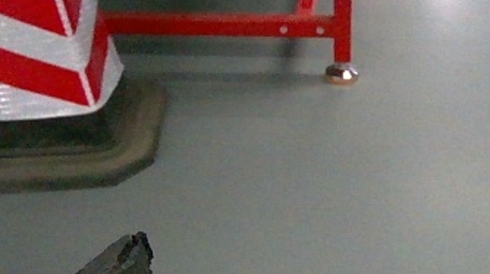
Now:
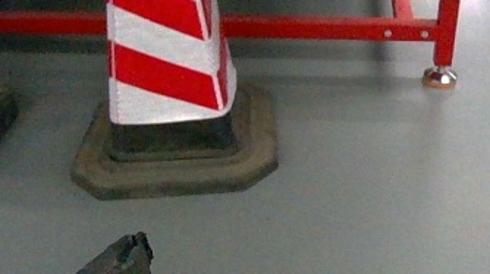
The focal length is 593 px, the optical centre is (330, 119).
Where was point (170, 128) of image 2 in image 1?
[42, 124]
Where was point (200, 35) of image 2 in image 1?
[62, 32]
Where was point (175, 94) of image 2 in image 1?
[43, 90]
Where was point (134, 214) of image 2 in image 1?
[0, 210]
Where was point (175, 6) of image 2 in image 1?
[34, 3]
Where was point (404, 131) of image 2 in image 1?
[291, 127]
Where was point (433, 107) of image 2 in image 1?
[330, 103]
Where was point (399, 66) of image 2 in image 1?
[302, 63]
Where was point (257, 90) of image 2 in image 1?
[151, 86]
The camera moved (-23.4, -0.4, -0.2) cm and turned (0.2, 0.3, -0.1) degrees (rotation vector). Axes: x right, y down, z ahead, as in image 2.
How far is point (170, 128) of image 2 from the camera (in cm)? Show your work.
Same point in image 1: (42, 124)
Lens distortion: small
With the camera's turn undone = (42, 124) rotated by (-0.2, -0.3, 0.1) degrees = (38, 126)
Disparity in x = 38 - 170 = -132 px
Pixels from centre = 38 - 330 = -292 px
Depth = (focal length * move right - pixels from centre * move ahead) / disparity = (593 * (-23.4) - (-292) * (-0.2)) / (-132) = (-13876.2 - 58.4) / (-132) = -13934.6 / (-132) = 105.6 cm
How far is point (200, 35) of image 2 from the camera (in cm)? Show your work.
Same point in image 1: (62, 32)
Lens distortion: small
With the camera's turn undone = (62, 32) rotated by (-0.2, -0.3, 0.1) degrees = (59, 33)
Disparity in x = 59 - 200 = -141 px
Pixels from centre = 59 - 330 = -271 px
Depth = (focal length * move right - pixels from centre * move ahead) / disparity = (593 * (-23.4) - (-271) * (-0.2)) / (-141) = (-13876.2 - 54.2) / (-141) = -13930.4 / (-141) = 98.8 cm
